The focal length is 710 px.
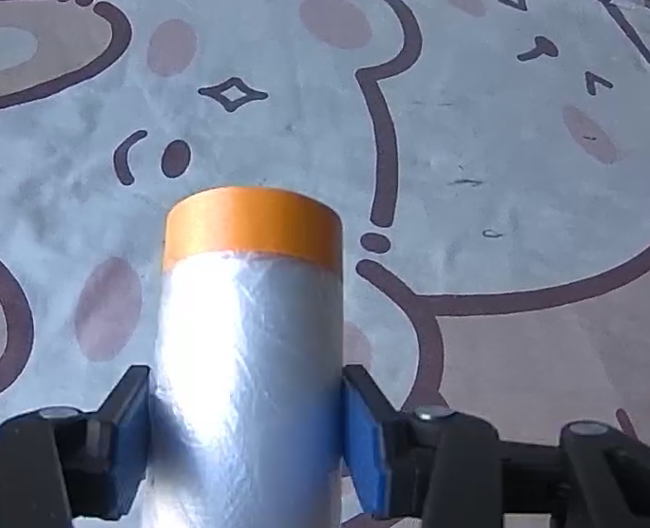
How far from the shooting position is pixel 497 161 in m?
0.395

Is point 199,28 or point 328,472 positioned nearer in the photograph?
point 328,472

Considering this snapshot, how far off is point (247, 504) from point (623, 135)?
0.394 metres

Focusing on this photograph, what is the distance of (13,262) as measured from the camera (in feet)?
1.005

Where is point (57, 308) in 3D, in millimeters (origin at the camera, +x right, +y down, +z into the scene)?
(-118, 21, 300)

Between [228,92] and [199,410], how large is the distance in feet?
0.934

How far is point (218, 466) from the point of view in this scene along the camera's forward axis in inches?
4.94

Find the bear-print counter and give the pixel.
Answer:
(535, 190)

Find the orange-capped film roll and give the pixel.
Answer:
(249, 360)

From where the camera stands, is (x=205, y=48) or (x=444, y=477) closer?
(x=444, y=477)

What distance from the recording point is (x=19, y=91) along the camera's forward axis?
1.187 ft

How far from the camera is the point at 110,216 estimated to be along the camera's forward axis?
0.329 metres

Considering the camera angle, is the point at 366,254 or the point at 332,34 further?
the point at 332,34

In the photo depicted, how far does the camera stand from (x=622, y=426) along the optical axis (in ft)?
1.047

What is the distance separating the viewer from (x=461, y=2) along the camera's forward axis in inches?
18.24

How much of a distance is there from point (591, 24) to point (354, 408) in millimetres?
452

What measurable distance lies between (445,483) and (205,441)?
56 millimetres

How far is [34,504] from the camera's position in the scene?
0.247ft

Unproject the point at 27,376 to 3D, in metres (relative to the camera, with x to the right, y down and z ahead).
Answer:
(-0.126, 0.050, 0.281)
